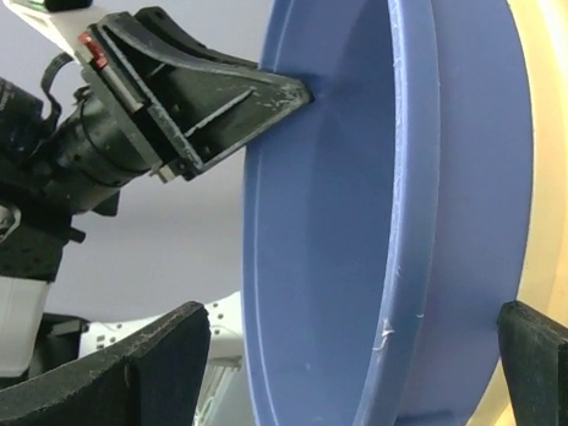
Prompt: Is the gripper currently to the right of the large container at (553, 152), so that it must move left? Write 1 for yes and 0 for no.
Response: 0

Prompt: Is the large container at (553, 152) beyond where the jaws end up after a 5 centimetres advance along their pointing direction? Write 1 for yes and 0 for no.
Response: 0

